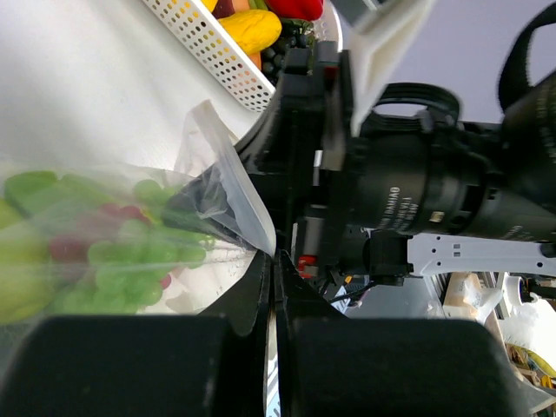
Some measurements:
Give the depth of the spot at pixel 473,102 relative to the camera.
Options: 184 centimeters | 63 centimeters | 37 centimeters | 108 centimeters
63 centimeters
Give the depth of the spot at pixel 192,246 relative to the camera.
Options: 51 centimeters | 90 centimeters | 158 centimeters | 29 centimeters
29 centimeters
Give the depth of the spot at pixel 307,28 relative to the camera.
Options: 50 centimeters | 29 centimeters
50 centimeters
